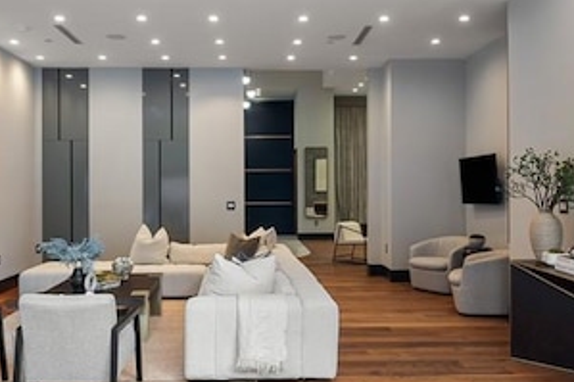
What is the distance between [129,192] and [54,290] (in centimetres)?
404

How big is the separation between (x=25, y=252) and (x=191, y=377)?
5.34 metres

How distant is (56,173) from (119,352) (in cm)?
598

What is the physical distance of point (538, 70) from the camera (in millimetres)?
5149

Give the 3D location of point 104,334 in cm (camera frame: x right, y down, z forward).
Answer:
(-113, 89, 339)

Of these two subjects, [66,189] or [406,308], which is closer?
[406,308]

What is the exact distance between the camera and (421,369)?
14.4 ft

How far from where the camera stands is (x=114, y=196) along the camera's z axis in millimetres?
8819

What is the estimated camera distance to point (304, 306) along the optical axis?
4.02 m

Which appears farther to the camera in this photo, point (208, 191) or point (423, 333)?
point (208, 191)

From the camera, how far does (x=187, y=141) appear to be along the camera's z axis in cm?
892

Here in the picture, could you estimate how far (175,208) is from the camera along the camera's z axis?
8.93m

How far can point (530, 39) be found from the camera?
17.3 feet

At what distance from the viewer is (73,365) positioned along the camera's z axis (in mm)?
3396

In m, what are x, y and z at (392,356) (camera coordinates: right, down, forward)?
(0.87, 1.38, 4.73)

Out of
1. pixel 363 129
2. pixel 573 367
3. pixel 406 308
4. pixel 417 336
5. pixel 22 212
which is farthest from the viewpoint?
pixel 363 129

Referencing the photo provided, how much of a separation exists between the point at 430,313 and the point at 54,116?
6.36 metres

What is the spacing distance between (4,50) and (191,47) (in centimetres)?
258

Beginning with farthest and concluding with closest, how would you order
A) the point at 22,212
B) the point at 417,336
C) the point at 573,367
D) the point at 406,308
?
1. the point at 22,212
2. the point at 406,308
3. the point at 417,336
4. the point at 573,367

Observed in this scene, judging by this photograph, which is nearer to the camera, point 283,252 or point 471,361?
point 471,361

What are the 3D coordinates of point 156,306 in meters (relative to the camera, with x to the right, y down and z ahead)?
(-1.40, 1.22, 5.86)

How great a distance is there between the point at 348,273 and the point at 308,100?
18.3 feet

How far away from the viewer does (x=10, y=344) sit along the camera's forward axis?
452cm
